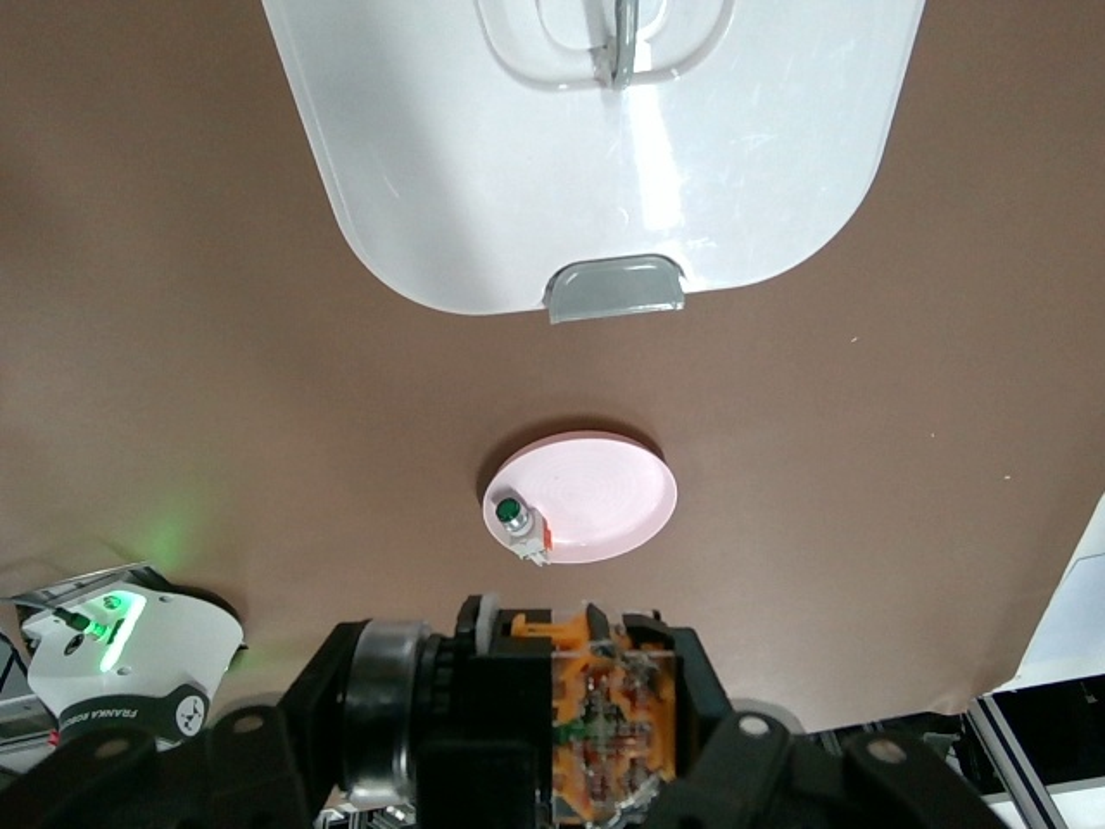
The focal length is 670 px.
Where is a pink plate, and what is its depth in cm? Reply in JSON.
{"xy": [605, 493], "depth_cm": 63.1}
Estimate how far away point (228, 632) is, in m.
0.73
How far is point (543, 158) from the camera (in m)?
0.27
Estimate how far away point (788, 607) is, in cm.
82.6
